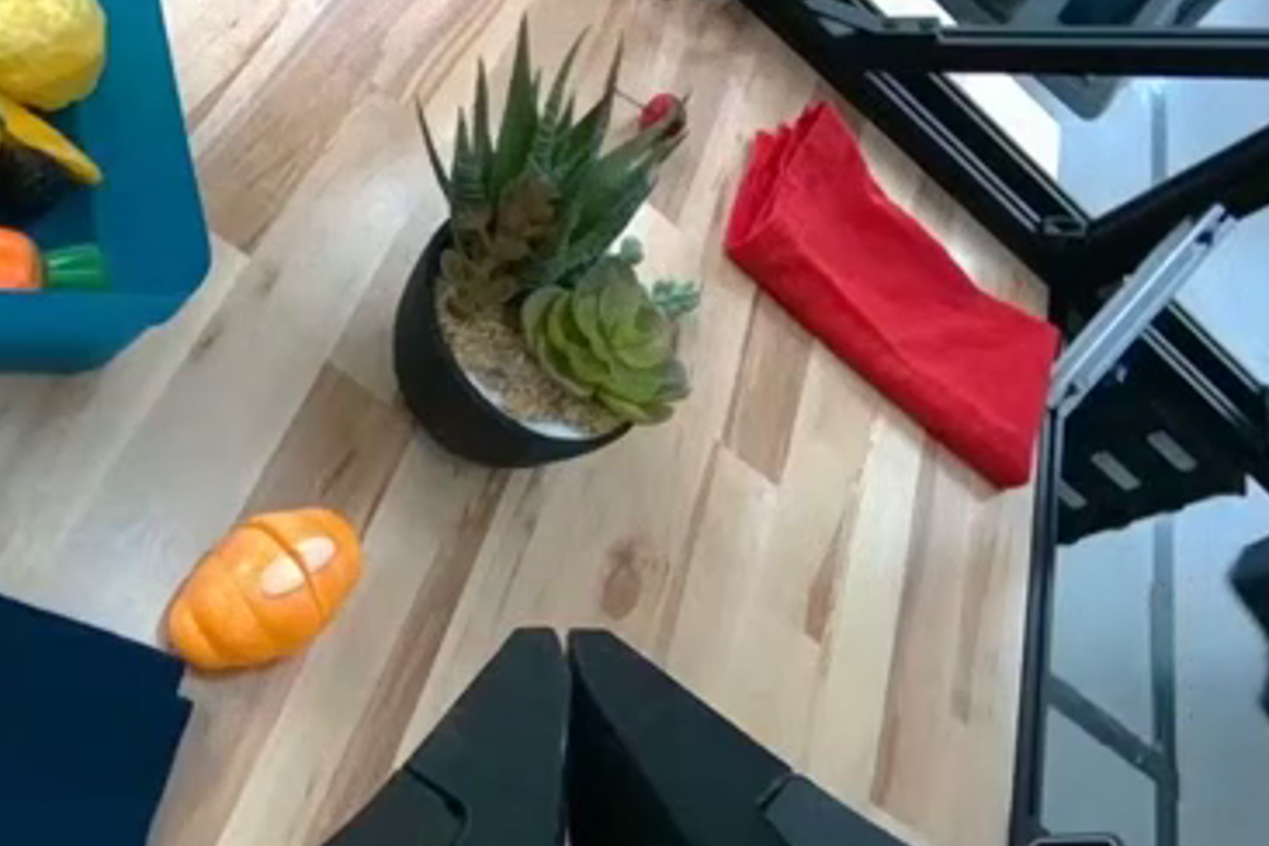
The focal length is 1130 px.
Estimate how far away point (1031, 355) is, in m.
0.683
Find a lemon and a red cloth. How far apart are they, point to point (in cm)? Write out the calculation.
Lemon: pixel (29, 12), depth ≈ 35.6 cm
Red cloth: pixel (844, 258), depth ≈ 62.2 cm
Offset in the image plane ≈ 34.7 cm
Depth offset = 62.2 - 35.6 = 26.6 cm
Distance = √(offset in the image plane² + depth offset²) = √(34.7² + 26.6²) = 43.7 cm
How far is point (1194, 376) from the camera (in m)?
0.811
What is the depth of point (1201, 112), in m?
3.420
